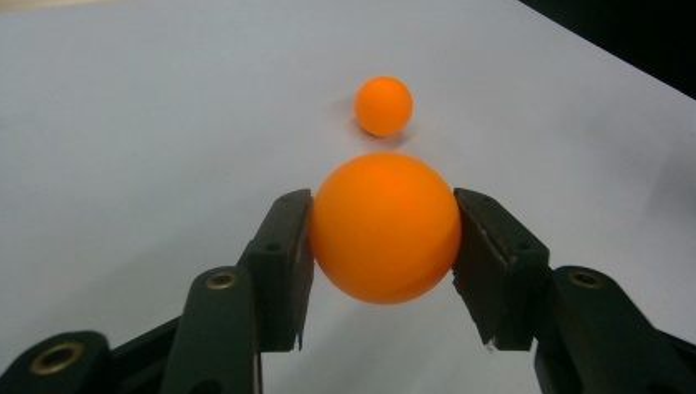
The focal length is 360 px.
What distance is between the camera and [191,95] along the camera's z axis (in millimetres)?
243

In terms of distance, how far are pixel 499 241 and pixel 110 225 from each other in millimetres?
180

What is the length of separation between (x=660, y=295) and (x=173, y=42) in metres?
0.379

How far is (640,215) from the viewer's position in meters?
0.270

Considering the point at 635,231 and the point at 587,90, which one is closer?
the point at 635,231

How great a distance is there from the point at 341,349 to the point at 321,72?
0.213 metres

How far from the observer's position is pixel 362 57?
318 millimetres

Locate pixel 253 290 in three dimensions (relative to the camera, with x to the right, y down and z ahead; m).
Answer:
(-0.019, 0.019, 0.072)

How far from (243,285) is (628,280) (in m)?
0.260

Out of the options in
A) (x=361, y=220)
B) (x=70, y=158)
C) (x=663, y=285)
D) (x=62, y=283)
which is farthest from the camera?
(x=663, y=285)

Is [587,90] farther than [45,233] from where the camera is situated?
Yes

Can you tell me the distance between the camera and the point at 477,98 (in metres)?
0.318

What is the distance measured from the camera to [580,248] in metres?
0.236

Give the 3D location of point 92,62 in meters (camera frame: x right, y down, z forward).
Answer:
(-0.173, -0.091, 0.241)

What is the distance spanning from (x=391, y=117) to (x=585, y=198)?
0.532 ft

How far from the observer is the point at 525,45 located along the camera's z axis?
407 mm

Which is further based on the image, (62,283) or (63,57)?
(63,57)

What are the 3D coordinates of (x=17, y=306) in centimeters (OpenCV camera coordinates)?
(-13.6, 4.5, 14.7)

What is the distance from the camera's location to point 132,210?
0.183 meters

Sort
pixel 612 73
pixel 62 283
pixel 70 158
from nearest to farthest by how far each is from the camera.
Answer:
1. pixel 62 283
2. pixel 70 158
3. pixel 612 73

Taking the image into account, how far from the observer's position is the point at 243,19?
1.028ft

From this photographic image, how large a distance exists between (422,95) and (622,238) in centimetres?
18.0

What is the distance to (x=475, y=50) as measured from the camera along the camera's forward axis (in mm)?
372
